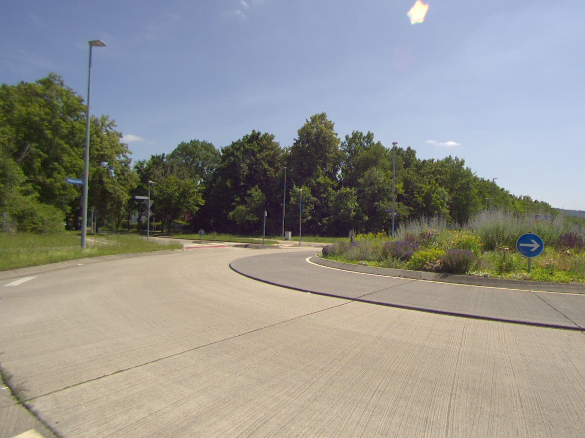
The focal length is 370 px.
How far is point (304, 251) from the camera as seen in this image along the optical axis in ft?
59.9

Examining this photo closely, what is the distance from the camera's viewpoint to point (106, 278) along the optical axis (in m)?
9.28

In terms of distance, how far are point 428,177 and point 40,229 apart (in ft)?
183

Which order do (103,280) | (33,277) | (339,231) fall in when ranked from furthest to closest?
1. (339,231)
2. (33,277)
3. (103,280)

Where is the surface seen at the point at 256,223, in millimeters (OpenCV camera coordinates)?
(-5312, 711, 55975)

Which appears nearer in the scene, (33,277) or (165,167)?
(33,277)

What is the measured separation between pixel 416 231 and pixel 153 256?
35.0 ft

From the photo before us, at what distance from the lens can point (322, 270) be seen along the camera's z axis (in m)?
10.2

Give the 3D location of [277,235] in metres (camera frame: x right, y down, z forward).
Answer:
(-1.86, 2.06, 46.75)

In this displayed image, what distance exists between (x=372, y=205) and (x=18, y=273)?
4720 cm

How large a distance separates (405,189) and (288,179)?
19.6m

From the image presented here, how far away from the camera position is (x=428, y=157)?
243ft

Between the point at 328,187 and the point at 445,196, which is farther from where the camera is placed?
the point at 445,196

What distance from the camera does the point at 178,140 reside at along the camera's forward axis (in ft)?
228

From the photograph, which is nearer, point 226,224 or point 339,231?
point 339,231

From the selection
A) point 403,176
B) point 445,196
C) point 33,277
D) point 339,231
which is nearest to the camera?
point 33,277

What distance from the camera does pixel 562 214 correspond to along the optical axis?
13729 mm

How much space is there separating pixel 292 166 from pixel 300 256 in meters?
40.9

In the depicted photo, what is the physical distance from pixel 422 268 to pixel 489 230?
4.46 m

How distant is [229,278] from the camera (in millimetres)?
9182

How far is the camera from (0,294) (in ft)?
24.4

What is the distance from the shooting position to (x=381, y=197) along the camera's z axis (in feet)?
178

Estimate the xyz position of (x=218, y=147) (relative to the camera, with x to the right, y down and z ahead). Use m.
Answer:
(-14.47, -13.62, 73.55)
